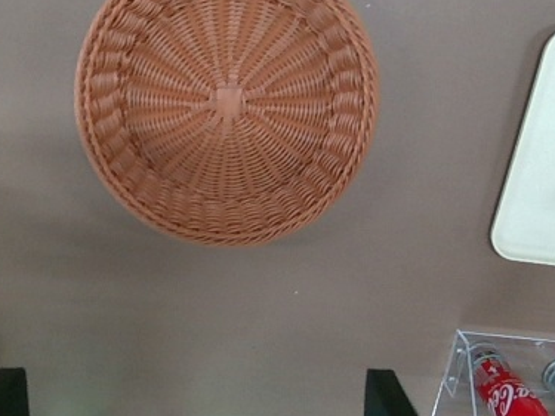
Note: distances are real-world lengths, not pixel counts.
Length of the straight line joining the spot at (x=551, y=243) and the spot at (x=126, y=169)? Just about 488 mm.
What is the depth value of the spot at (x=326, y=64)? Roughly 584 mm from the viewpoint.
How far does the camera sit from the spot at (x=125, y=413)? Estimated at 720 mm.
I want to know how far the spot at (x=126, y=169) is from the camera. Maybe 585 mm.
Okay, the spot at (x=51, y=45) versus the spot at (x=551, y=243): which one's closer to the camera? Pretty sure it's the spot at (x=51, y=45).
